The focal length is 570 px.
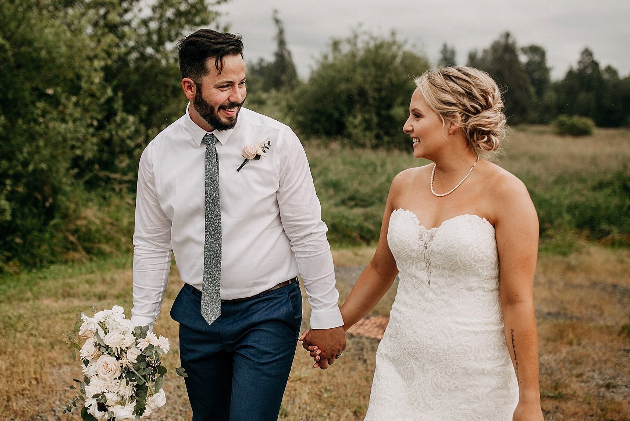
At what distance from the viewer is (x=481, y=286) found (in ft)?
7.91

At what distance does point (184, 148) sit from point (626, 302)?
7575 millimetres

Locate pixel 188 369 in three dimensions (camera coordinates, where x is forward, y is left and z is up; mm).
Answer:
(2784, 622, -779)

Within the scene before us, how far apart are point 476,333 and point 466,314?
88 mm

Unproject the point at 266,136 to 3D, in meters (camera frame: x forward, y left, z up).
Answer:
(2.74, 0.23, 0.35)

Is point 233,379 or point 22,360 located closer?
point 233,379

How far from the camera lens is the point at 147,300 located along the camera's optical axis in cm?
292

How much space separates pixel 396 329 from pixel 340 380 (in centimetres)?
262

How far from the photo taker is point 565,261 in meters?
10.4

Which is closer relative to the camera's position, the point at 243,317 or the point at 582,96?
the point at 243,317

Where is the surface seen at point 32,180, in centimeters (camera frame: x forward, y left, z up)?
(892, 445, 48)

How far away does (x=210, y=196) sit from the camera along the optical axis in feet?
8.75

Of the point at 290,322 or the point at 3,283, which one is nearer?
the point at 290,322

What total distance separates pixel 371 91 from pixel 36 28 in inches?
532

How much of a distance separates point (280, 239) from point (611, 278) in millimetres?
8478

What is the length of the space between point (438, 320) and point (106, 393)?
1399 mm

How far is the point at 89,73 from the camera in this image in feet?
33.6

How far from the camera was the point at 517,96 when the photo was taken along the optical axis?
26869 millimetres

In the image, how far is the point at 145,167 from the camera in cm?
285

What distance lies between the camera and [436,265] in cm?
248

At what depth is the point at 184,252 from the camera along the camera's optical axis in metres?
2.81

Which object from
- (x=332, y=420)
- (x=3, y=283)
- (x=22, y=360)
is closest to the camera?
(x=332, y=420)

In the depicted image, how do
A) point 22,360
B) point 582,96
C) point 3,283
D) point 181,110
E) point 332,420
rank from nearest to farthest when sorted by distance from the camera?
point 332,420 < point 22,360 < point 3,283 < point 181,110 < point 582,96
